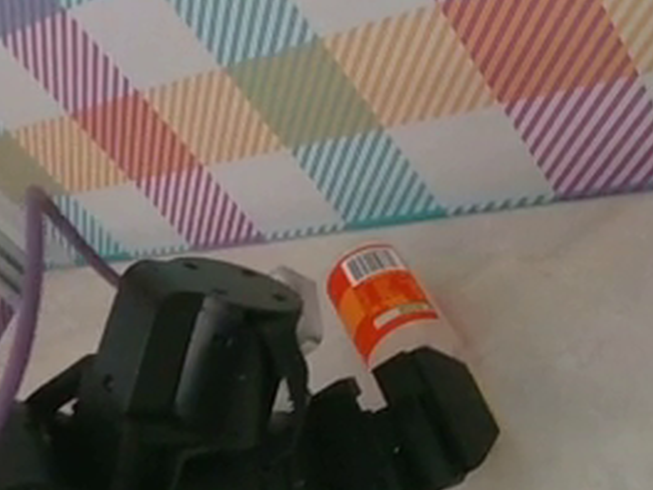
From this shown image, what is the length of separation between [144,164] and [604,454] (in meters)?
0.442

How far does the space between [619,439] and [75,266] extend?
24.02 inches

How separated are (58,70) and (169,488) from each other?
47.4cm

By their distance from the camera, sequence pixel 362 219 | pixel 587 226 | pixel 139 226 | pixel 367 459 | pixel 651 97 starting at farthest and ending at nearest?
pixel 139 226
pixel 362 219
pixel 587 226
pixel 651 97
pixel 367 459

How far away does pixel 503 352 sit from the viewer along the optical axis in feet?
2.025

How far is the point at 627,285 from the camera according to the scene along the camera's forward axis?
600 millimetres

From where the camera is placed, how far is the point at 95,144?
32.17 inches

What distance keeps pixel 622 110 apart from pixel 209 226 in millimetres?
382

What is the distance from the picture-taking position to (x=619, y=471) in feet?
1.743

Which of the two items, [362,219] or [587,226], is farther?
[362,219]

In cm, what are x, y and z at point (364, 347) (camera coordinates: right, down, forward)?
(2.2, 6.2, 60.7)

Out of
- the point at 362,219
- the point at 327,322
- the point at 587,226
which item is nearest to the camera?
the point at 587,226

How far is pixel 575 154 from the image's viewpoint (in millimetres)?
657

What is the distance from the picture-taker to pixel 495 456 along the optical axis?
0.573 m

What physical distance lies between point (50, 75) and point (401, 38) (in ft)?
0.991

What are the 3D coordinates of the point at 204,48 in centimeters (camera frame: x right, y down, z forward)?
(-8.7, -13.9, 67.7)

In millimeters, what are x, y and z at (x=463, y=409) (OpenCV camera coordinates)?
(62, 76, 471)

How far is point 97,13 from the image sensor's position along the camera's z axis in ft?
2.231

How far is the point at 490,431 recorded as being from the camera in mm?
480

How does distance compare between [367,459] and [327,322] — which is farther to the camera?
[327,322]

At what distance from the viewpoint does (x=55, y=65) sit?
744 millimetres

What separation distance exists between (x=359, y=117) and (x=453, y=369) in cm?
25.8

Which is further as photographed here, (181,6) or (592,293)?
(181,6)
